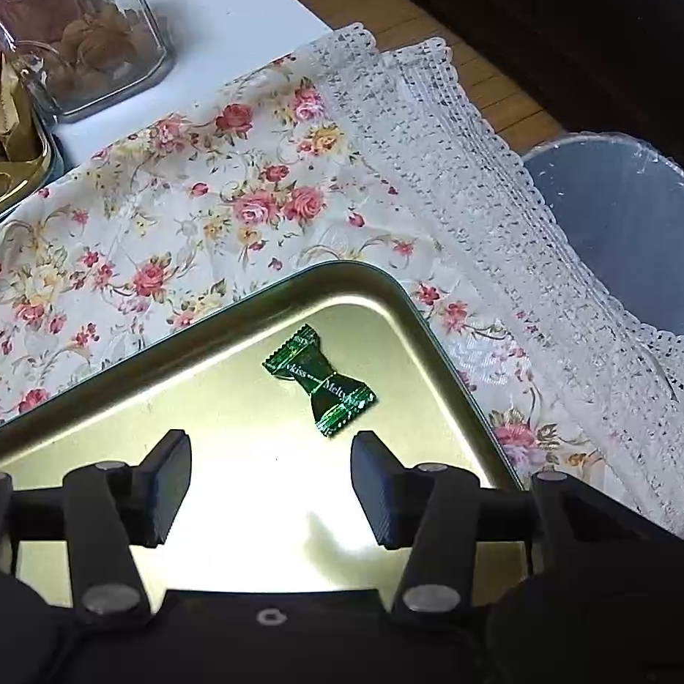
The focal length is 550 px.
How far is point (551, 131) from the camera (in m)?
0.678
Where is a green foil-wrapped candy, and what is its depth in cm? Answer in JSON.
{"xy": [321, 382], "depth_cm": 28.3}
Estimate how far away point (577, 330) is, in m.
0.272
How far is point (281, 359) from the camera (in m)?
0.298
